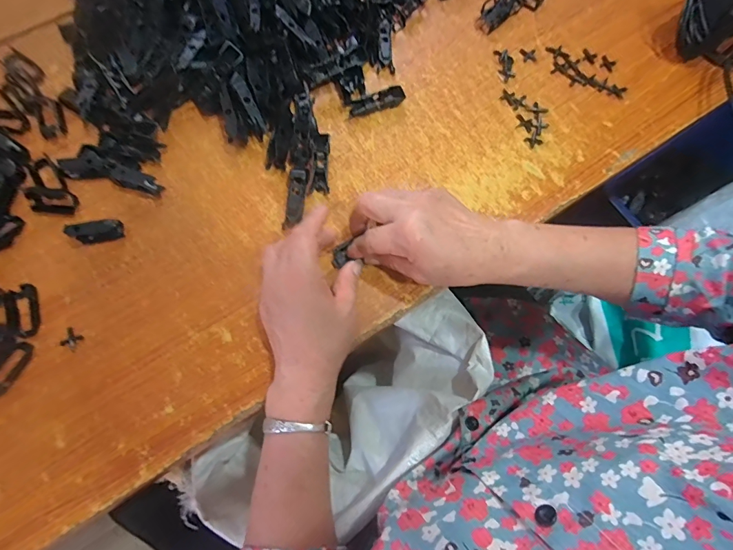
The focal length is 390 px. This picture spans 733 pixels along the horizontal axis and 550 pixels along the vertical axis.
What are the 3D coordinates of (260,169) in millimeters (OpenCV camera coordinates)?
(-111, -110, 414)

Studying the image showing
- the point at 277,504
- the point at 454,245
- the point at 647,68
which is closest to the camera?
the point at 277,504

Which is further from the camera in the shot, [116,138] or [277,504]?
[116,138]

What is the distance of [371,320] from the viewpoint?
1.218ft

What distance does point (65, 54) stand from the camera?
45.1 cm

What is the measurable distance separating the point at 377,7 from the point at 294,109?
0.164m

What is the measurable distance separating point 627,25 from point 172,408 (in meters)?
0.655

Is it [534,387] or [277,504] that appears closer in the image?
[277,504]

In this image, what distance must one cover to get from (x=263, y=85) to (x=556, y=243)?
32.6cm

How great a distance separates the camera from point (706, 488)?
0.190 metres

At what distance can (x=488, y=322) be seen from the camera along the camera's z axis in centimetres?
47.1

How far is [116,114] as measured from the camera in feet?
1.380

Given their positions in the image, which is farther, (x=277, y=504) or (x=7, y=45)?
(x=7, y=45)

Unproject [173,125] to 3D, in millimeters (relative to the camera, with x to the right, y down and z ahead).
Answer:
(-209, -162, 429)

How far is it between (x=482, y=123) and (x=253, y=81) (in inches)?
9.76

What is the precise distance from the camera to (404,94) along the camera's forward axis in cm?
43.4

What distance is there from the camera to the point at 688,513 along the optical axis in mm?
191

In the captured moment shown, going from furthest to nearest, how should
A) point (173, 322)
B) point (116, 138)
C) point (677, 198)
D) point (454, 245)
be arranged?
point (677, 198) → point (116, 138) → point (173, 322) → point (454, 245)

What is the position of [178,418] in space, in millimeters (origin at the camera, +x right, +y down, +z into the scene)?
(-164, 125, 343)

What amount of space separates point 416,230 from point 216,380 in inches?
8.74

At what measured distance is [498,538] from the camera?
230 millimetres

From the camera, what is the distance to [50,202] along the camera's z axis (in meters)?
0.399

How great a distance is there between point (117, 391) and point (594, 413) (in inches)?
15.55
